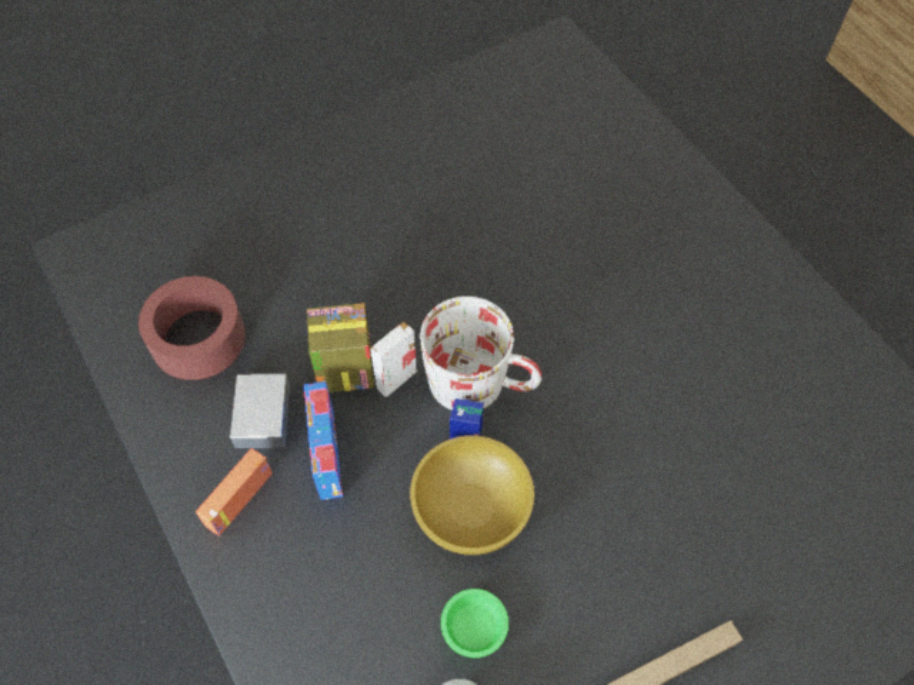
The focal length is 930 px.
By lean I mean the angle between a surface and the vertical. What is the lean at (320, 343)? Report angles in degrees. 88 degrees
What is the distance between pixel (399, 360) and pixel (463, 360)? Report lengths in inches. 3 inches
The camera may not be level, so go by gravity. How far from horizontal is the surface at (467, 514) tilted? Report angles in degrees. 0 degrees
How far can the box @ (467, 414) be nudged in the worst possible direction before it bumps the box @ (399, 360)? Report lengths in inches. 3 inches
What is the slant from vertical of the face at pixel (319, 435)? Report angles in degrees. 90 degrees
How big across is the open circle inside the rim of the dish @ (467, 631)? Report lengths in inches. 2 inches
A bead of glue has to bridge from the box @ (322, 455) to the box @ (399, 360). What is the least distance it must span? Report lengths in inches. 2 inches
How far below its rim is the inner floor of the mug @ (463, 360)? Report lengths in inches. 3 inches
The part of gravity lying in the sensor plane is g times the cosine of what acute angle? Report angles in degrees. 60 degrees
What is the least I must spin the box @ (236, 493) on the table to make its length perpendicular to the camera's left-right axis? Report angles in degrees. 34 degrees
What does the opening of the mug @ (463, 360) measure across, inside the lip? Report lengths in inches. 4 inches
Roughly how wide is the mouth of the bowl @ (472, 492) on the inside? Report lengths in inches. 5 inches
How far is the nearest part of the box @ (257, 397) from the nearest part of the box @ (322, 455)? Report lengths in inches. 1 inch
